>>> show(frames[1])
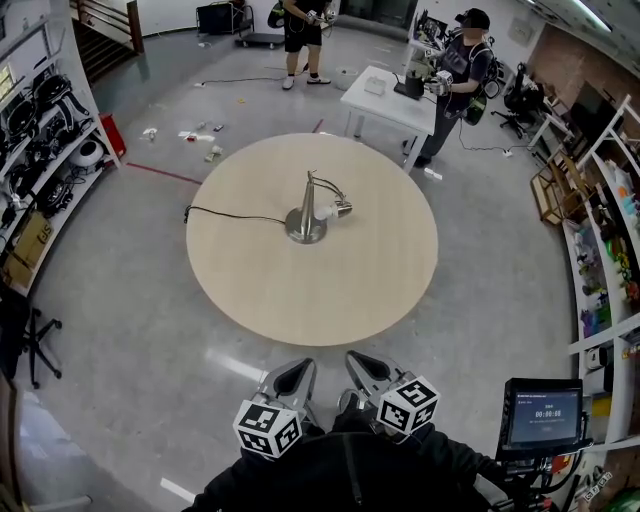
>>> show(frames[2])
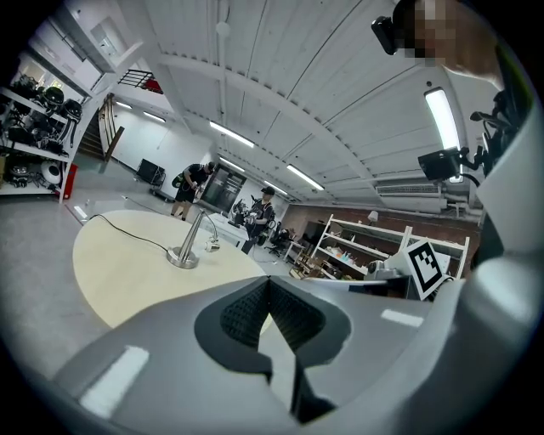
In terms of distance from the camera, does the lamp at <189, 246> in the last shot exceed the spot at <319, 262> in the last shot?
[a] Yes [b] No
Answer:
b
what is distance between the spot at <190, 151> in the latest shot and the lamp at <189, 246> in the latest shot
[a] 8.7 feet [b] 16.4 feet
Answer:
b
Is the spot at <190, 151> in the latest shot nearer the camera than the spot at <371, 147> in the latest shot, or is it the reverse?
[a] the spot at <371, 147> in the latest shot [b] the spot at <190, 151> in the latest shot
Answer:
a
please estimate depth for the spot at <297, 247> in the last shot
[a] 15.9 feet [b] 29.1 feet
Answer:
a
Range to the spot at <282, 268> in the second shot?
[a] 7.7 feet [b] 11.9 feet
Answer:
b
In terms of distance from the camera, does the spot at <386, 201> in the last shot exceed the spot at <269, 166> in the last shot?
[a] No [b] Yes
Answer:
a
